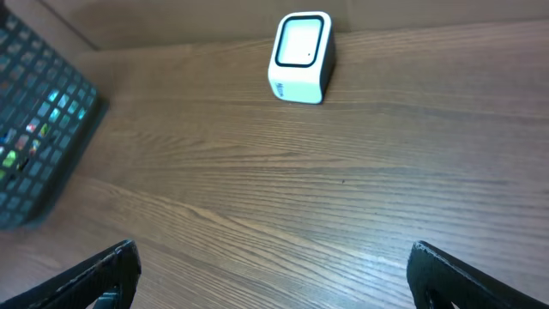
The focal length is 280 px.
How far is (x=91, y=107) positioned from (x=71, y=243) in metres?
0.297

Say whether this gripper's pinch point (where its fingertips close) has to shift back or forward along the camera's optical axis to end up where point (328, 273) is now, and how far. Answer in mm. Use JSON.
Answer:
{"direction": "forward", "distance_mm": 247}

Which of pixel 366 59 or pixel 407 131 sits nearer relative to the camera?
pixel 407 131

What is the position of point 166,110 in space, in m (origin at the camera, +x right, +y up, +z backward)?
(-0.229, 0.093, -0.603)

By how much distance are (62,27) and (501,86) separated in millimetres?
1121

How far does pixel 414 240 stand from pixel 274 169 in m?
0.214

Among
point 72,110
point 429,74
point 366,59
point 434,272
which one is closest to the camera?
point 434,272

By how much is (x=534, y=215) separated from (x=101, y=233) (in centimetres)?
63.7

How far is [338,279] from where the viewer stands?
335 mm

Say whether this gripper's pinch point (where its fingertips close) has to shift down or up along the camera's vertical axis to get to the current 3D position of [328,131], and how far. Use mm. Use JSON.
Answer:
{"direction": "up", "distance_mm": 68}

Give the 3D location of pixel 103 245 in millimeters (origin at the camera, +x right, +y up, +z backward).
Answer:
(-303, -165, -495)

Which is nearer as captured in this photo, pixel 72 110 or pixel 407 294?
pixel 407 294

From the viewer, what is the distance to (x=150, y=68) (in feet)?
2.310

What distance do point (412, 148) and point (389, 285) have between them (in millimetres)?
177

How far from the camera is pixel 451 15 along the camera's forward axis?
430 mm

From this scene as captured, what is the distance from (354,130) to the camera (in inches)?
16.42

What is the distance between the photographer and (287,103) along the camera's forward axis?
0.487m

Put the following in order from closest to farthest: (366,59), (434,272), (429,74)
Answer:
(434,272)
(429,74)
(366,59)

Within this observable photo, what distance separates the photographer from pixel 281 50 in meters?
0.447

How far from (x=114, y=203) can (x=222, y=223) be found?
0.250 metres

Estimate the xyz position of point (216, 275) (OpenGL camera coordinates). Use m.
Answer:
(-0.079, -0.174, -0.393)

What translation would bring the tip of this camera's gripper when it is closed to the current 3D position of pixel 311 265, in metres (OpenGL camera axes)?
(0.050, -0.108, -0.258)

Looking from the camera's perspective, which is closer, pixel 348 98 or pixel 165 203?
pixel 348 98

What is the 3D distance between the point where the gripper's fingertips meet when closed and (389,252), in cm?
28.4

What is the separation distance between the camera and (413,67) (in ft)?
1.407

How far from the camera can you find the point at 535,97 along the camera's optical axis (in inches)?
13.66

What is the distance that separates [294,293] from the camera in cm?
34.6
